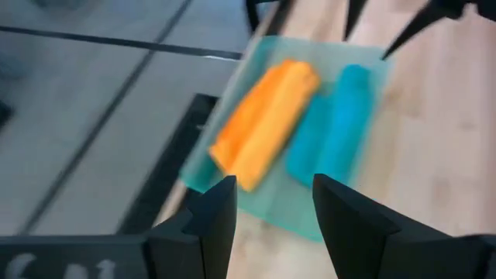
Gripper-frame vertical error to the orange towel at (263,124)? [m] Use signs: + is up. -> -0.034
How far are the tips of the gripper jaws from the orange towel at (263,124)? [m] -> 0.220
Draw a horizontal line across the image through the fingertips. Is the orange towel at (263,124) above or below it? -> above
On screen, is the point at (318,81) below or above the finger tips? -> above
